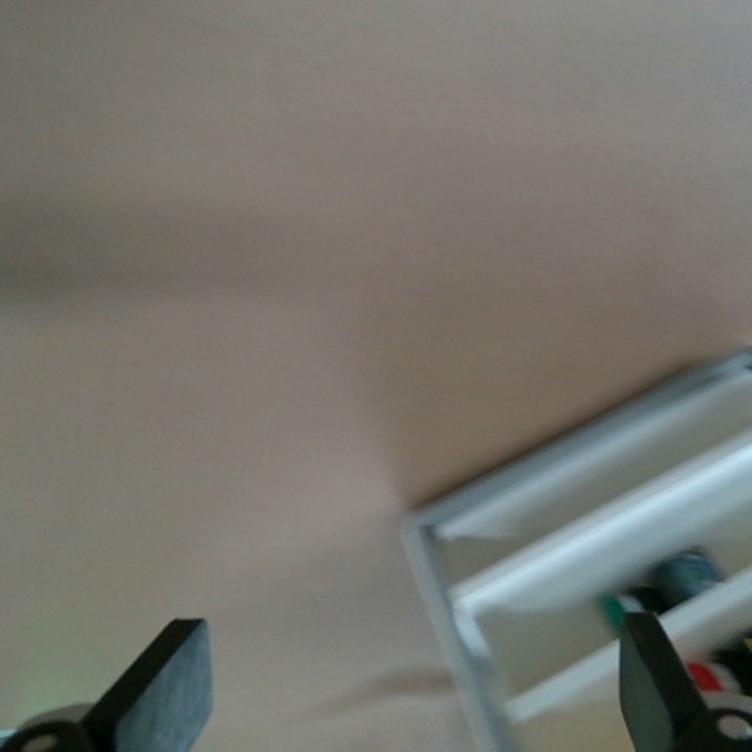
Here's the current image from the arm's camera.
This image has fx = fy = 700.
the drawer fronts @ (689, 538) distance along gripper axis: 28.7cm.
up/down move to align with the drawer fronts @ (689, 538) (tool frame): Down 7.5cm.
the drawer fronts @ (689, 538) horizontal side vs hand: Right.
